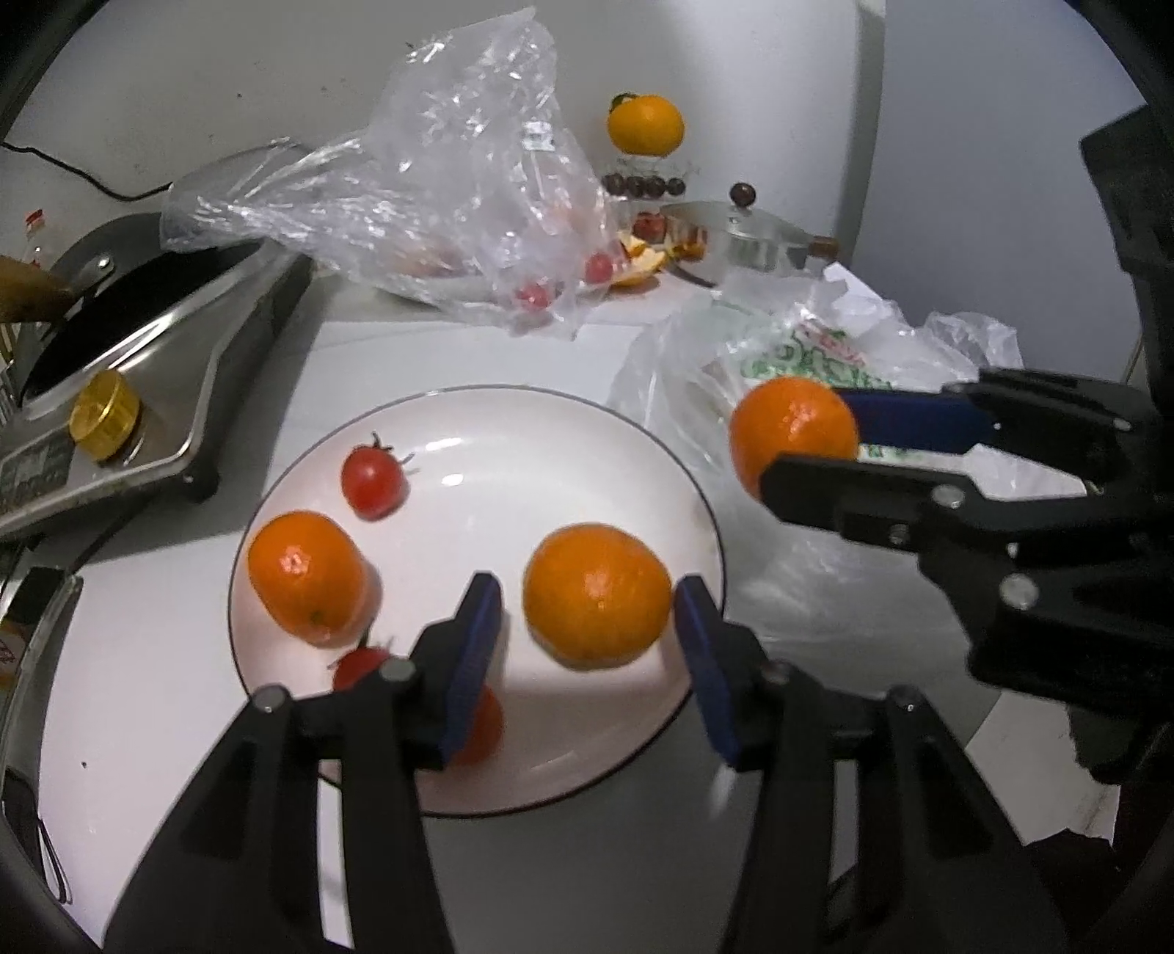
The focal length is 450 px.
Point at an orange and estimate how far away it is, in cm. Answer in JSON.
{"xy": [596, 595], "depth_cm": 11.2}
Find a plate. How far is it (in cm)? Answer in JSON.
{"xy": [558, 434], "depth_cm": 20.1}
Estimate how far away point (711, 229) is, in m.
0.370
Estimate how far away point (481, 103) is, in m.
0.234
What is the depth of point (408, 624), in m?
0.145
